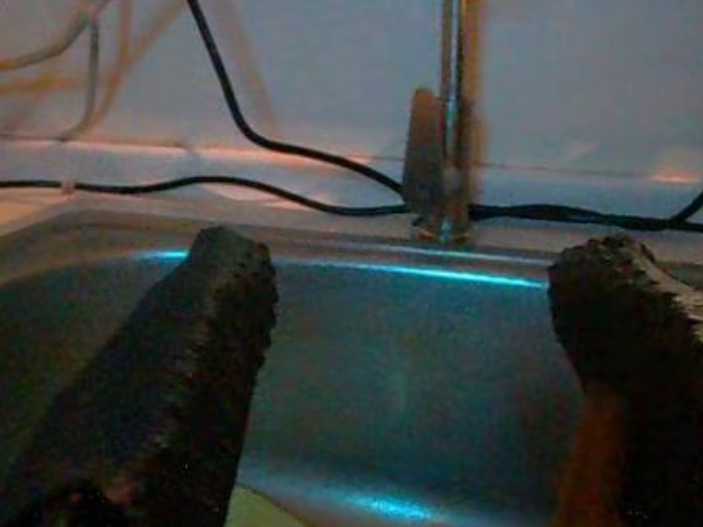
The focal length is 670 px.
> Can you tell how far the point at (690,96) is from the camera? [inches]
15.0 inches.
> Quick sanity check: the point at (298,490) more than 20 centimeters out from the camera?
Yes.
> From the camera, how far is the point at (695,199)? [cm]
38.3 centimeters.
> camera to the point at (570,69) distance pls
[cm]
39.7 centimeters.
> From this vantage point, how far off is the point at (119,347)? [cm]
7.1 centimeters.
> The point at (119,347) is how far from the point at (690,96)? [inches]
15.9 inches.
